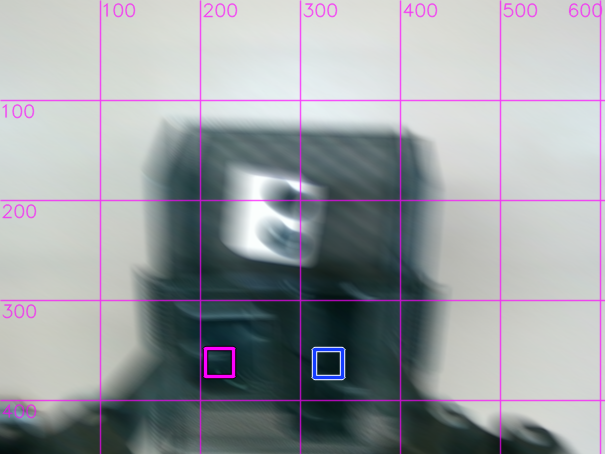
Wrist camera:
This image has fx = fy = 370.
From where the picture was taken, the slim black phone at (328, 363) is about 35.4 cm away.
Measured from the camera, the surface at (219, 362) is 34.3 cm away.
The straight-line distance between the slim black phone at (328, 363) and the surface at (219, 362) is 10.5 cm.
